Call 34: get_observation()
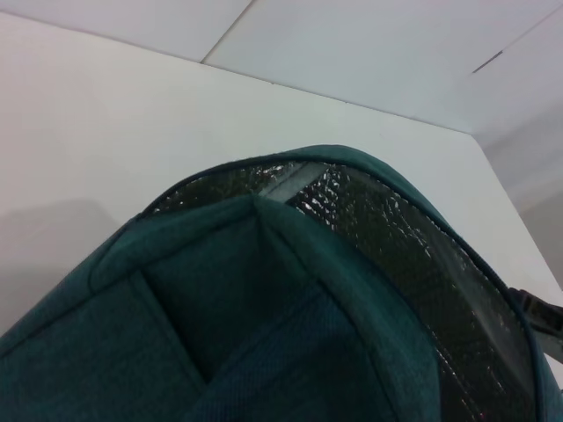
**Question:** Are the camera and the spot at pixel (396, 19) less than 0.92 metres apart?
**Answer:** yes

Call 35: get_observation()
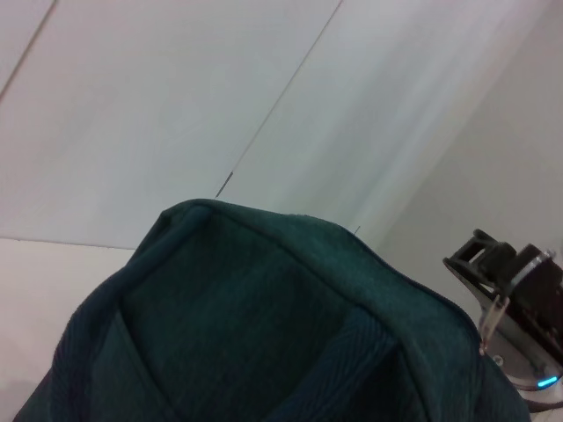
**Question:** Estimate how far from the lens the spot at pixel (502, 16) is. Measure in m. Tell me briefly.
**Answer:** The depth is 1.301 metres.

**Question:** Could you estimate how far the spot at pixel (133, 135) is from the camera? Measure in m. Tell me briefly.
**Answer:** The camera is 0.567 metres from the spot at pixel (133, 135).

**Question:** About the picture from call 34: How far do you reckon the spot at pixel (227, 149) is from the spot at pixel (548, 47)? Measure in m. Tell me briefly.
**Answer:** I'd say 0.492 metres.

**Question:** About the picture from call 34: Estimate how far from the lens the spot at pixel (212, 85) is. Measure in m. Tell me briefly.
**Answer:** Maybe 0.499 metres.

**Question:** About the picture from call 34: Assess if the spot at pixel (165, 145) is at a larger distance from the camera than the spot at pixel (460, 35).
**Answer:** no

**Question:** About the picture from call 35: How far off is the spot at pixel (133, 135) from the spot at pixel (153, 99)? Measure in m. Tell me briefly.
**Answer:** Straight line: 0.043 metres.

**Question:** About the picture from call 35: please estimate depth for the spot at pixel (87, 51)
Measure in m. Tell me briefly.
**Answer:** Somewhere near 0.462 metres.

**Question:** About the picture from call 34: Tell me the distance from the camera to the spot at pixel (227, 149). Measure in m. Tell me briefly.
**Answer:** Somewhere near 0.472 metres.

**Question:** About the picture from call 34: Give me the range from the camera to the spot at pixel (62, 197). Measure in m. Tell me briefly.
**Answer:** I'd say 0.338 metres.

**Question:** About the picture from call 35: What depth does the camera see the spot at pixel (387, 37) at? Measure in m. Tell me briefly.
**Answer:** Approximately 0.897 metres.

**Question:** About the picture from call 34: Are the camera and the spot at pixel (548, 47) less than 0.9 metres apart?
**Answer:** yes

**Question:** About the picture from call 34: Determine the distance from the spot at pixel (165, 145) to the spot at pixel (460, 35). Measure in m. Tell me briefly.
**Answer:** 0.377 metres

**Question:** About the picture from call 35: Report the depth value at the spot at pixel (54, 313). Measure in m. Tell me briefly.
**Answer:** That's 0.465 metres.

